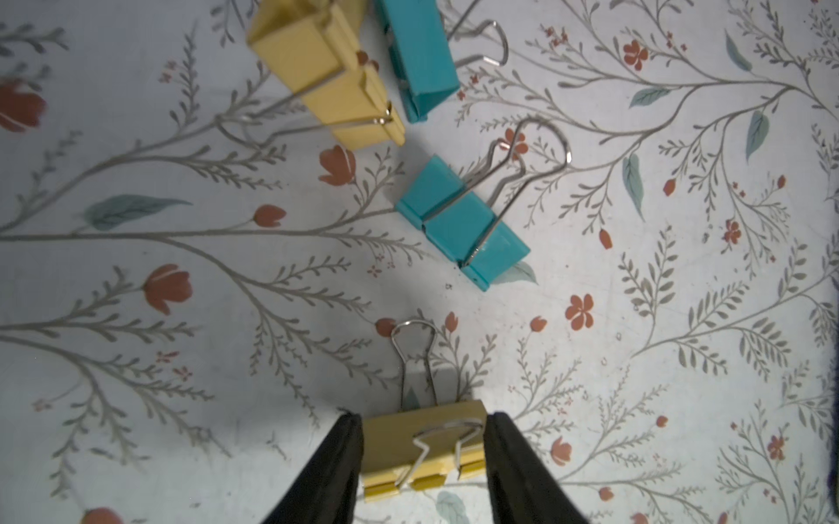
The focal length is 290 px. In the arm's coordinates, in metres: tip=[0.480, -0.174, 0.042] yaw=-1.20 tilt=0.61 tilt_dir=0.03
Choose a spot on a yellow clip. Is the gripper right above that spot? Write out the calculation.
Yellow clip: pixel (422, 453)
Where the gripper would land: (409, 409)
Error right in the image ≈ 0.002 m
Error up in the image ≈ -0.011 m
Image right, in the arm's axes = (cos(yaw), sin(yaw)) = (cos(-1.20), sin(-1.20)) = (0.362, -0.932)
Image up, in the arm's axes = (-sin(yaw), cos(yaw)) = (0.932, 0.362)
Move = error right × image right + error up × image up = 0.002 × (0.362, -0.932) + (-0.011) × (0.932, 0.362) = (-0.010, -0.006) m
Target = tip + move = (0.480, -0.174) + (-0.010, -0.006) = (0.470, -0.180) m
Length of the move = √((-0.010)² + (-0.006)²) = 0.012 m
Lined up (within 0.02 m)? 0.012 < 0.02, so yes
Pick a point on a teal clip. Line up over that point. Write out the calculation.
Teal clip: pixel (458, 222)
Where the gripper would land: (409, 409)
Error right in the image ≈ 0.018 m
Error up in the image ≈ 0.067 m
Image right, in the arm's axes = (cos(yaw), sin(yaw)) = (cos(-1.20), sin(-1.20)) = (0.362, -0.932)
Image up, in the arm's axes = (-sin(yaw), cos(yaw)) = (0.932, 0.362)
Move = error right × image right + error up × image up = 0.018 × (0.362, -0.932) + 0.067 × (0.932, 0.362) = (0.069, 0.007) m
Target = tip + move = (0.480, -0.174) + (0.069, 0.007) = (0.549, -0.167) m
Length of the move = √(0.069² + 0.007²) = 0.069 m
Lined up already (within 0.02 m)? 0.069 ≥ 0.02, so no
